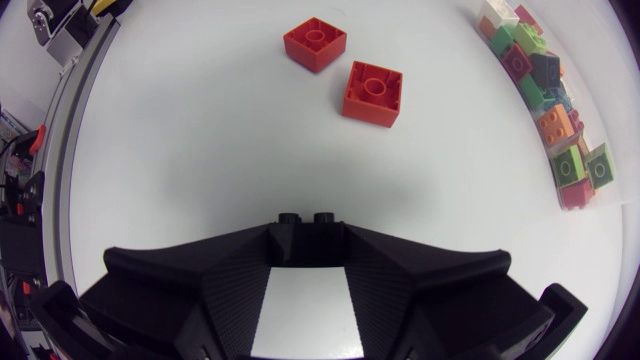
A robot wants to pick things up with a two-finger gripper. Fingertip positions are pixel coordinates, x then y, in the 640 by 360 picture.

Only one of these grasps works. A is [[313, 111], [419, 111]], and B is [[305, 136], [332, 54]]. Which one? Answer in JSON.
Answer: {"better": "A", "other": "misses"}

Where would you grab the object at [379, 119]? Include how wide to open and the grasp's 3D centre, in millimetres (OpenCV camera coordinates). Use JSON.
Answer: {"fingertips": [[328, 90], [410, 112]], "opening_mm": 55, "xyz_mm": [38, -43, 138]}

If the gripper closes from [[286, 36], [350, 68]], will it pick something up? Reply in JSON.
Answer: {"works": true}

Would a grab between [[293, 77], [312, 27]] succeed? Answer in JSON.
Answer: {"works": true}

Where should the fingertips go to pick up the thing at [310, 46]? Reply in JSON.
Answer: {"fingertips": [[270, 64], [356, 40]]}

